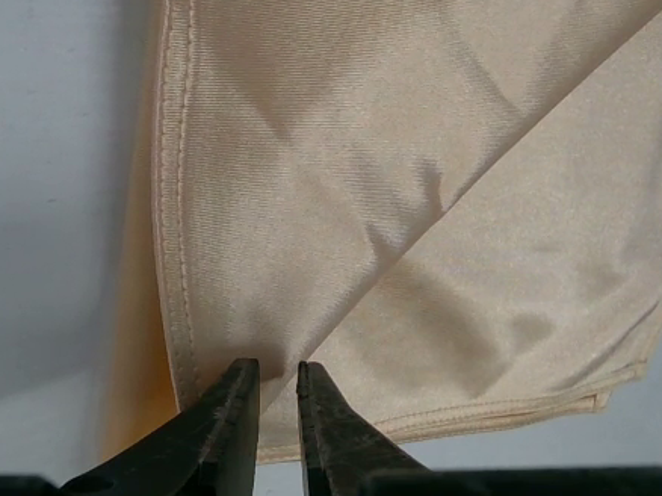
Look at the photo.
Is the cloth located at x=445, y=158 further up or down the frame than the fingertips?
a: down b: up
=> b
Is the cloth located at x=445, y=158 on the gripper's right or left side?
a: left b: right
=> b
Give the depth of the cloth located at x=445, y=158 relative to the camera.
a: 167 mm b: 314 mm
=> a
